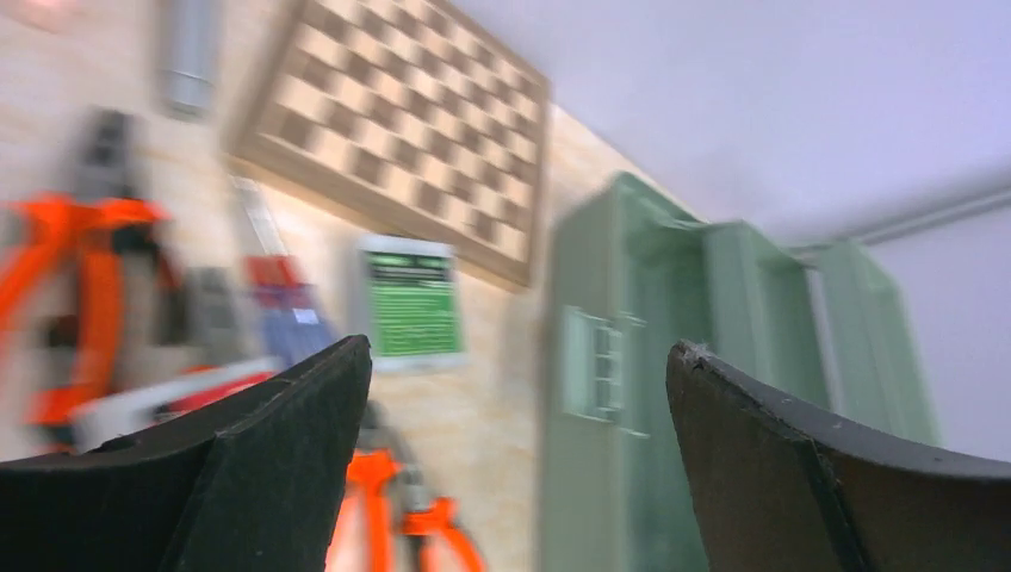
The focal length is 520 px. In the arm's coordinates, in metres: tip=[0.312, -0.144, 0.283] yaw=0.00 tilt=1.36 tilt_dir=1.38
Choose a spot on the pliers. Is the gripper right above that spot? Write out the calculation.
Pliers: at (93, 223)
Going straight down, the gripper lands at: (239, 442)
Error right in the image ≈ -0.108 m
Error up in the image ≈ 0.105 m
Image right, in the arm's axes = (cos(yaw), sin(yaw)) = (cos(0.00), sin(0.00)) = (1.000, 0.000)
Image up, in the arm's axes = (-sin(yaw), cos(yaw)) = (0.000, 1.000)
Move = error right · image right + error up · image up = -0.108 · (1.000, 0.000) + 0.105 · (0.000, 1.000) = (-0.108, 0.105) m
Target = tip + move = (0.312, -0.144) + (-0.108, 0.105) = (0.204, -0.039) m
Distance to move = √((-0.108)² + 0.105²) = 0.151 m
Lined up (within 0.02 m)? 0.151 ≥ 0.02, so no
